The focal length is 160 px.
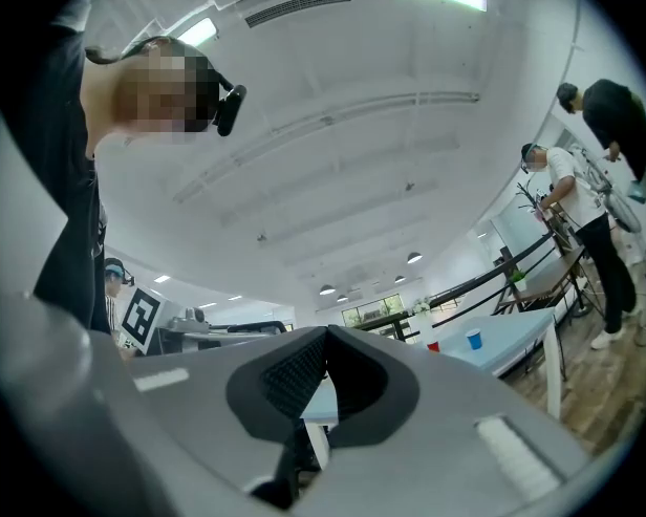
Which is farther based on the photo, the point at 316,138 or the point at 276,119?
the point at 316,138

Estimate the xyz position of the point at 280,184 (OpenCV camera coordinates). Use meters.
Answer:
(-0.792, -1.364, 2.713)

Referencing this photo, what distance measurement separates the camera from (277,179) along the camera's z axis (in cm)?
260.6

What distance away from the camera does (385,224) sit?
185.87 inches

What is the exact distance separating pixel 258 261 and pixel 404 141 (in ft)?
14.873

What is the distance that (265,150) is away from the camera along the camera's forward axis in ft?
6.246

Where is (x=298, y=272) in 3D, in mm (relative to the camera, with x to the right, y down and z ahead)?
(-947, 524, 6060)

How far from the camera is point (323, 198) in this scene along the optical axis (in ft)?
10.798

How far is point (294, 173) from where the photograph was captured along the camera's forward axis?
258.0 cm

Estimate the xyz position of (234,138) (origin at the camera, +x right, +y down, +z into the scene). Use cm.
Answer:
(-118.0, -154.6, 162.5)

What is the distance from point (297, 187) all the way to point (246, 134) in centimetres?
133.8

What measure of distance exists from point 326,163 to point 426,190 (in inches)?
114.35

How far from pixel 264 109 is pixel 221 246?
2.793 metres

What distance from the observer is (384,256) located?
619.6cm

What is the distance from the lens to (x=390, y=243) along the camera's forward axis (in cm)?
566.2

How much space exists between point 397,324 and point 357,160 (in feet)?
8.913

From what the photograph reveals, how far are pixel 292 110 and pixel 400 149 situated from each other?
2.099 meters

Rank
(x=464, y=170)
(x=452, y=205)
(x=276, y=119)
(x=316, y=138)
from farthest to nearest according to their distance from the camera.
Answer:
1. (x=452, y=205)
2. (x=464, y=170)
3. (x=316, y=138)
4. (x=276, y=119)

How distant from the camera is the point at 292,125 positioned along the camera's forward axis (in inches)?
65.29

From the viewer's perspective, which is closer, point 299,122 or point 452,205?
point 299,122

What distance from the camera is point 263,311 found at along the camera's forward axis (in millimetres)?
6478

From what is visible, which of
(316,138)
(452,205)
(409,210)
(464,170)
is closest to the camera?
(316,138)

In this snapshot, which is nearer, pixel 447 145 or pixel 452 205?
pixel 447 145
